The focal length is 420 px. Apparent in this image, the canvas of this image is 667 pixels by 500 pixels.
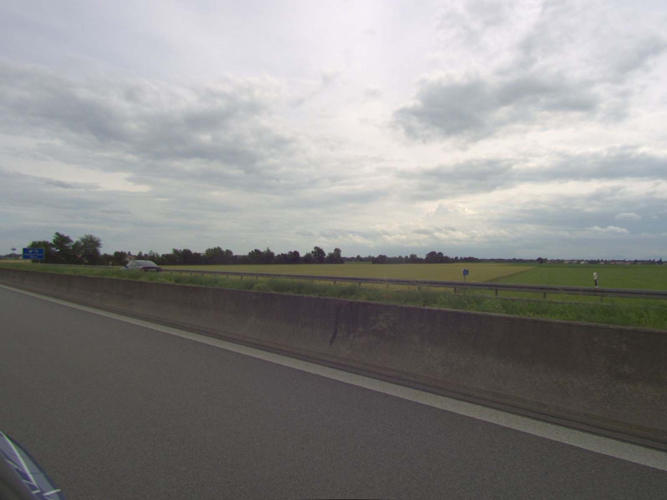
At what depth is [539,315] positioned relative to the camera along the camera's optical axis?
4137mm

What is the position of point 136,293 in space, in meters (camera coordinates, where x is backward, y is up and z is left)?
(-10.95, -1.10, 5.08)

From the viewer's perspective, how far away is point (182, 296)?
9203 millimetres

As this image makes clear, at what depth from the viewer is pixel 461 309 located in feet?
15.3

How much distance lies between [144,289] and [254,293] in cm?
456

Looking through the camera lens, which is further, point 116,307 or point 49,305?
point 49,305

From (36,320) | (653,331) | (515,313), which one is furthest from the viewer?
(36,320)

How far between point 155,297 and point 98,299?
3.71 m

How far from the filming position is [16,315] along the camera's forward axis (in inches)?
438

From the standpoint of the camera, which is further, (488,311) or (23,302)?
(23,302)

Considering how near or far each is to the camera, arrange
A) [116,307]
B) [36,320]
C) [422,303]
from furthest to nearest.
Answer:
1. [116,307]
2. [36,320]
3. [422,303]

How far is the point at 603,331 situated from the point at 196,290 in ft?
24.3

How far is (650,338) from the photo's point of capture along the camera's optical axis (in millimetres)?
3403

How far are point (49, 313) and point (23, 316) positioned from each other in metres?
0.60

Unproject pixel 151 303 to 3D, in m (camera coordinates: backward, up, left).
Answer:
(-10.25, -1.25, 4.39)

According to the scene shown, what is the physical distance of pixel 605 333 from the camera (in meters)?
3.66

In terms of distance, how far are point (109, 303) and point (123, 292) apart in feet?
2.45

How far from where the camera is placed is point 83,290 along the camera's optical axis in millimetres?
14117

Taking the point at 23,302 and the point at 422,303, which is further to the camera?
the point at 23,302

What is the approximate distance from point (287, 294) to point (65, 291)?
11.8m

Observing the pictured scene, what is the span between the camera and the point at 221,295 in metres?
8.12

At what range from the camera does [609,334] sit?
3.63m

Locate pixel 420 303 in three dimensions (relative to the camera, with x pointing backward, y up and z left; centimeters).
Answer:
(-565, -70, -119)
